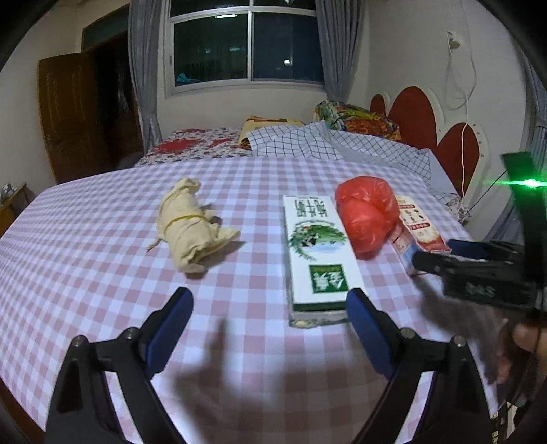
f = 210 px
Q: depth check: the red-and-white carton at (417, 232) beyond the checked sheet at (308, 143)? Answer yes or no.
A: No
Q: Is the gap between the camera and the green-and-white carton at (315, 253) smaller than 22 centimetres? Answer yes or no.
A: Yes
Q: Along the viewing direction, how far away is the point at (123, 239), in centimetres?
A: Roughly 20.7 centimetres from the viewpoint.
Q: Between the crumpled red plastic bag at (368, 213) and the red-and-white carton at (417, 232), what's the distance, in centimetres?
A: They're about 6.2 centimetres apart.
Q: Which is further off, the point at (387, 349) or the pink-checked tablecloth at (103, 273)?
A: The pink-checked tablecloth at (103, 273) is deeper.
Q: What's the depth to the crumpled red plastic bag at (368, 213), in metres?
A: I'd estimate 0.189 metres.
